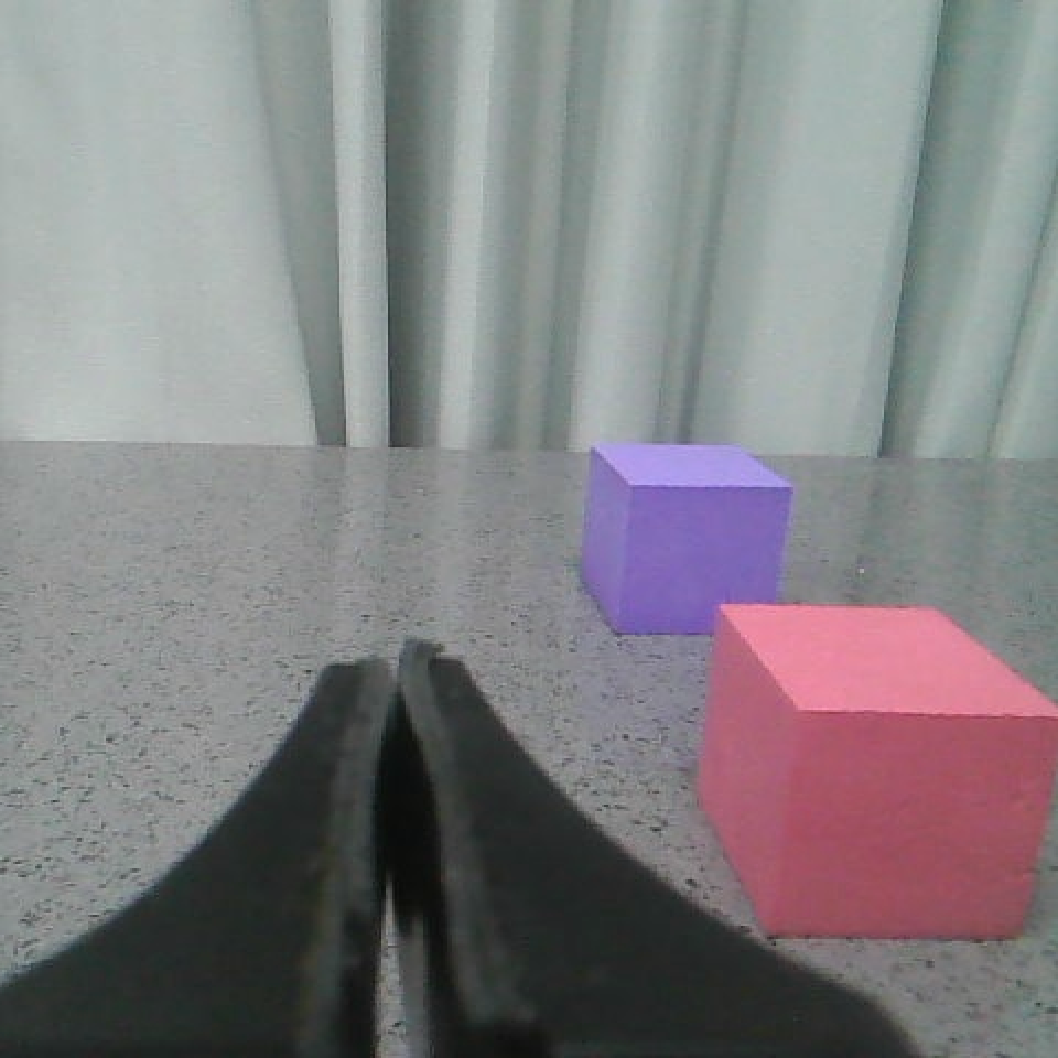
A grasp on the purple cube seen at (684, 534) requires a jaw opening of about 82 mm.
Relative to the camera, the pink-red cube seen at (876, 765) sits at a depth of 240 mm.
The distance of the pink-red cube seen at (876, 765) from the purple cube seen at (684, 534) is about 166 mm.
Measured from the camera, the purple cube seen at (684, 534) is 401 mm away.
